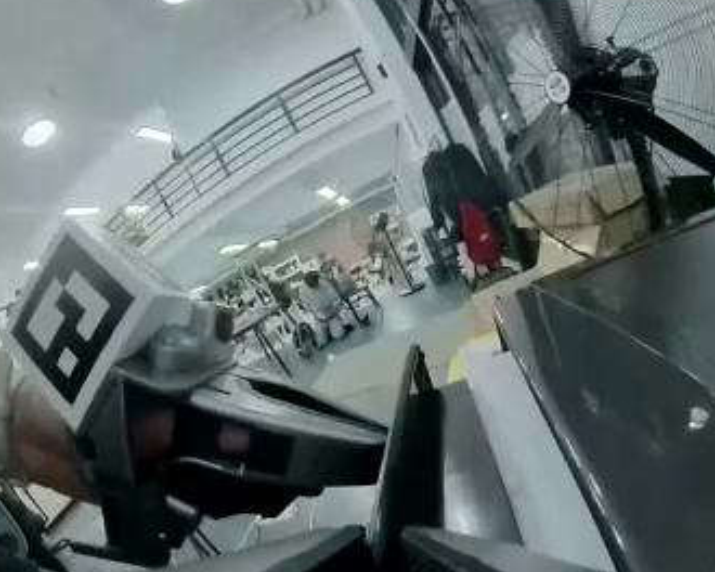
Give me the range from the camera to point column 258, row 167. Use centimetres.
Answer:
The camera is 506.7 cm from point column 258, row 167.
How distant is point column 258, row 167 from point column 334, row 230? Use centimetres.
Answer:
I'd say 152.8 cm.
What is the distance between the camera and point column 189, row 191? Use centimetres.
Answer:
Roughly 527.8 cm.
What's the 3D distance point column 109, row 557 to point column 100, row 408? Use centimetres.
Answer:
I get 9.4 cm.
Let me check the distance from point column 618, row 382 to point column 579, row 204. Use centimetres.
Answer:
Somewhere around 118.3 cm.
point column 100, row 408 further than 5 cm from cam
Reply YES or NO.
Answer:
YES
